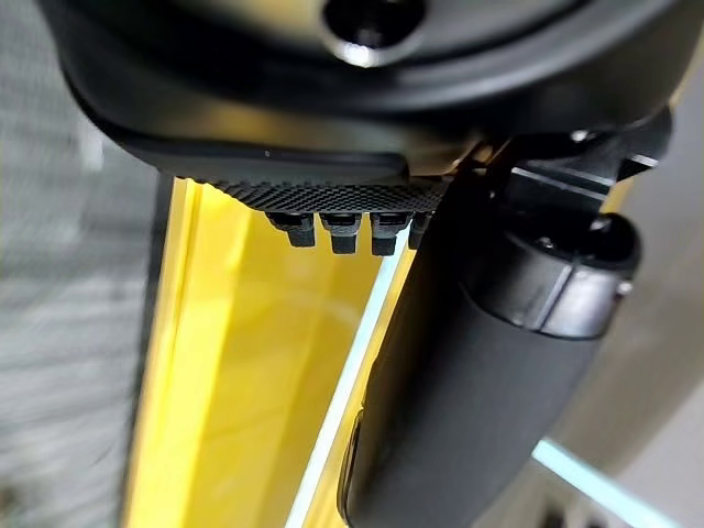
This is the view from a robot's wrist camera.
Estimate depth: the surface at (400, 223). It's roughly 13.3 centimetres from the lens.
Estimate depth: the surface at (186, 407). It's roughly 60.7 centimetres from the lens.
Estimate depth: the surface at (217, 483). It's roughly 75.6 centimetres from the lens.
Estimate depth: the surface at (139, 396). It's roughly 75.6 centimetres from the lens.
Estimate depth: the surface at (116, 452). It's roughly 77.3 centimetres from the lens.
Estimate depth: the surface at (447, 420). It's roughly 6.6 centimetres from the lens.
